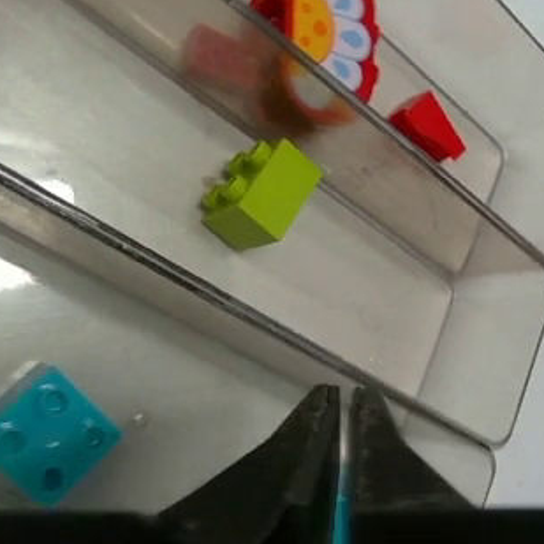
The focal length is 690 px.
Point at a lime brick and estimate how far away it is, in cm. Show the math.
Location: (263, 192)
Edges: (224, 240), (297, 148)
Apparent size = √((297 − 224)² + (240 − 148)²) = 117 px
Actual size ≈ 4.3 cm
Depth = focal length × actual size / apparent size = 690 × 4.3 / 117 = 25.4 cm
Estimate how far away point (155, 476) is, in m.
0.246
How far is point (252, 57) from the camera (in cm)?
22.1
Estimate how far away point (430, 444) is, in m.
0.262
